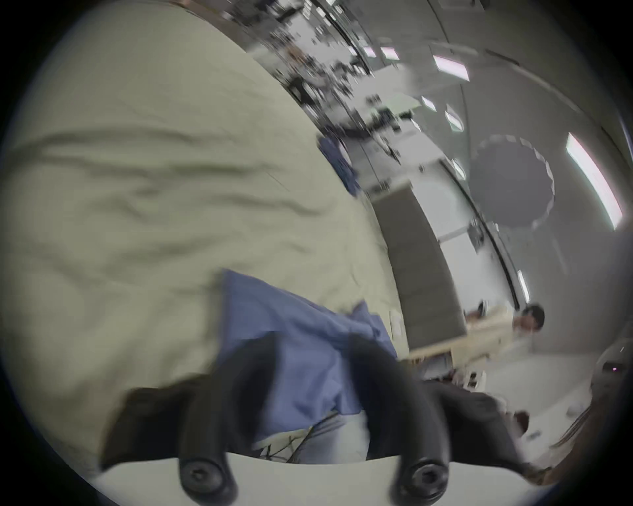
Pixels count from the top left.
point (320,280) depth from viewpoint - 30 cm
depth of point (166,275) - 11 cm
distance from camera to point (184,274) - 12 cm
